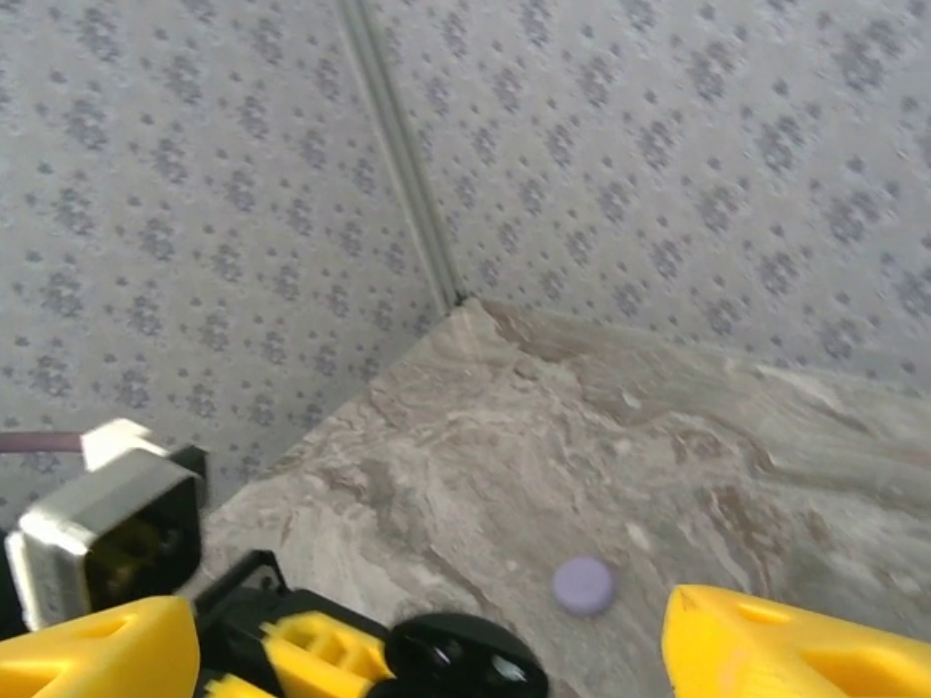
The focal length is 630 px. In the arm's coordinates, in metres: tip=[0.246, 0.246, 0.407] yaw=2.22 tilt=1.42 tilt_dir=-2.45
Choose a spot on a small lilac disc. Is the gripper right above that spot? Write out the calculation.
Small lilac disc: at (580, 586)
Going straight down, the gripper lands: below the image
Offset right in the image ≈ 0.016 m
Offset up in the image ≈ 0.266 m
Image right, in the arm's axes = (cos(yaw), sin(yaw)) = (cos(2.22), sin(2.22)) = (-0.605, 0.797)
Image up, in the arm's axes = (-sin(yaw), cos(yaw)) = (-0.797, -0.605)
Move = offset right × image right + offset up × image up = 0.016 × (-0.605, 0.797) + 0.266 × (-0.797, -0.605) = (-0.222, -0.148) m
New position = tip + move = (0.246, 0.246) + (-0.222, -0.148) = (0.024, 0.098) m
Distance to move = √((-0.222)² + (-0.148)²) = 0.267 m
Lined up (within 0.02 m)? 0.267 ≥ 0.02, so no
